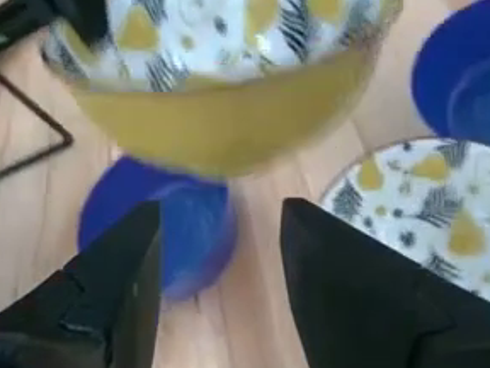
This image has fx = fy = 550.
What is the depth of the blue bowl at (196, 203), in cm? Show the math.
True size ≈ 11.6 cm
Edges: (96, 184), (229, 261)
Size in the image = √((229 − 96)² + (261 − 184)²) = 154 px
Distance from the camera = focal length × true size ÷ size in the image = 550 × 11.6 ÷ 154 = 41.4 cm
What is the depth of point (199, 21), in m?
0.249
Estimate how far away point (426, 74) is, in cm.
34.4
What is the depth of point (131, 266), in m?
0.076
